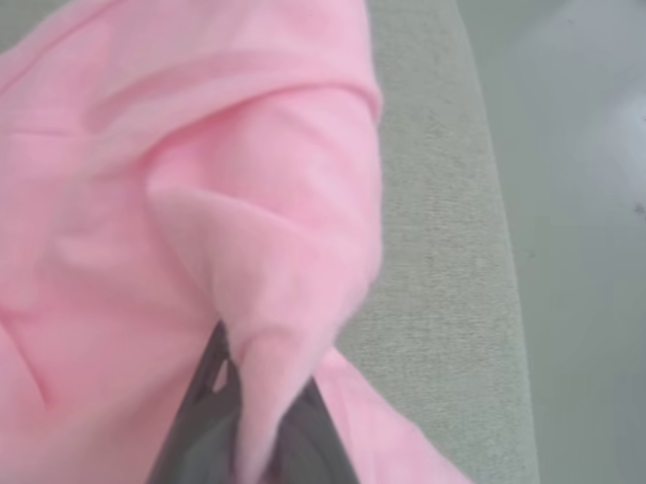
Q: Tell me the distance between the camera and the spot at pixel (x=461, y=194).
1: 27.0 centimeters
2: 44.8 centimeters
A: 1
Q: Depth-wise, which is further back, the spot at pixel (x=487, y=416) or the spot at pixel (x=442, y=130)?
1: the spot at pixel (x=487, y=416)
2: the spot at pixel (x=442, y=130)
A: 2
Q: From the camera, how far is the spot at pixel (x=480, y=383)?
1: 23.9 centimeters
2: 47.9 centimeters
A: 1
Q: Work out how far the spot at pixel (x=419, y=175) is from the spot at pixel (x=487, y=416).
1: 55.7 centimeters
2: 33.3 centimeters
3: 20.0 centimeters
4: 11.9 centimeters
A: 4
Q: How far away does the spot at pixel (x=419, y=175) sit from the point where this was shot?
1: 7.0 centimeters
2: 13.5 centimeters
3: 26.0 centimeters
A: 3
Q: Find out if the spot at pixel (x=404, y=343) is farther than 40 centimeters from the camera
1: No
2: Yes
A: 1
